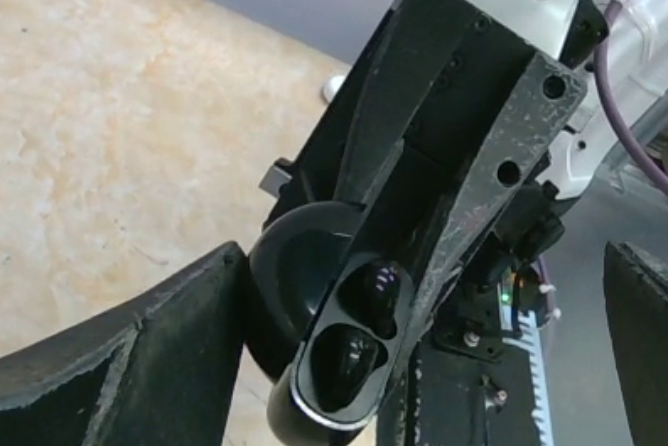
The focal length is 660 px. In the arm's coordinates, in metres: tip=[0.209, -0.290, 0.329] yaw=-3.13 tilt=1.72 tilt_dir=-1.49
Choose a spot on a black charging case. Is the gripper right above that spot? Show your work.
Black charging case: pixel (334, 358)
Going straight down, the gripper lands at: (408, 286)
Gap right in the picture ~ -0.015 m
Gap up in the picture ~ -0.024 m
Picture right, in the arm's axes = (cos(yaw), sin(yaw)) = (cos(-3.13), sin(-3.13)) = (-1.000, -0.012)
Picture up, in the arm's axes = (-sin(yaw), cos(yaw)) = (0.012, -1.000)
Move = gap right * picture right + gap up * picture up = -0.015 * (-1.000, -0.012) + (-0.024) * (0.012, -1.000) = (0.015, 0.024) m
Target = tip + move = (0.209, -0.290) + (0.015, 0.024) = (0.224, -0.266) m
Distance to move = sqrt(0.015**2 + 0.024**2) = 0.028 m
Lined up (within 0.02 m)? 0.028 >= 0.02, so no
